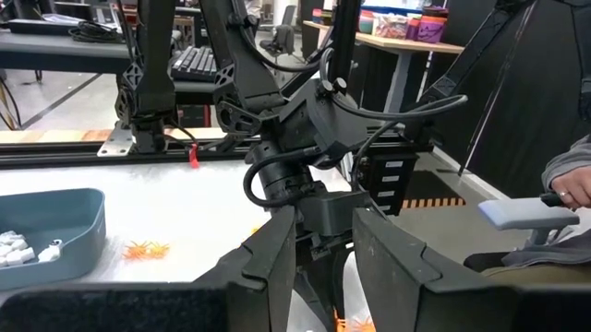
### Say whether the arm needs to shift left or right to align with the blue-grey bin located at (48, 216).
Left.

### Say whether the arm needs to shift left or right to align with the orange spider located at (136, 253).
Left.

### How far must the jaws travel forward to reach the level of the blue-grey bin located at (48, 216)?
22.6 centimeters.

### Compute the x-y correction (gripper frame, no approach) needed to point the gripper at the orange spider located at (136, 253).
Left: 20.8 centimeters / down: 16.5 centimeters.

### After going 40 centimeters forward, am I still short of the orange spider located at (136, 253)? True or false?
False.

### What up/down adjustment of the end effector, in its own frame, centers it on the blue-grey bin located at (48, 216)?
Down: 12.5 centimeters.

